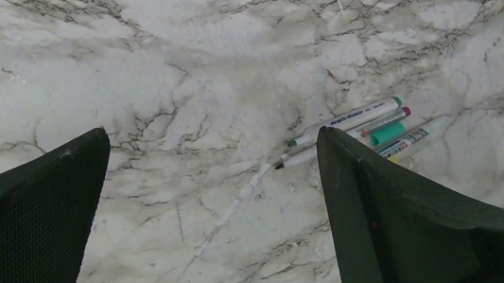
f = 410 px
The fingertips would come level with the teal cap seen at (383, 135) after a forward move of 11.0 cm.
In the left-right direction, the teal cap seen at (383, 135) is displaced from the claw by 13.9 cm to the right.
